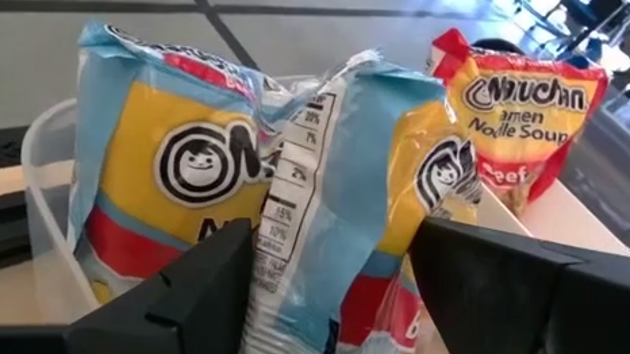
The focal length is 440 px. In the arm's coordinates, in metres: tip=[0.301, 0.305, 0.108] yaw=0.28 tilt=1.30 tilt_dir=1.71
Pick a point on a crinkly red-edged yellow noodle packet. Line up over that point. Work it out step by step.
Crinkly red-edged yellow noodle packet: at (525, 99)
Spot straight below the gripper: (328, 238)
Offset right in the image ≈ 0.132 m
Offset up in the image ≈ 0.146 m
Image right, in the arm's axes = (cos(yaw), sin(yaw)) = (cos(0.28), sin(0.28)) = (0.961, 0.276)
Image up, in the arm's axes = (-sin(yaw), cos(yaw)) = (-0.276, 0.961)
Move = offset right * image right + offset up * image up = 0.132 * (0.961, 0.276) + 0.146 * (-0.276, 0.961) = (0.087, 0.177) m
New position = tip + move = (0.301, 0.305) + (0.087, 0.177) = (0.388, 0.482) m
Distance to move = sqrt(0.087^2 + 0.177^2) = 0.197 m
Lined up to begin with (within 0.02 m)? 0.197 >= 0.02, so no
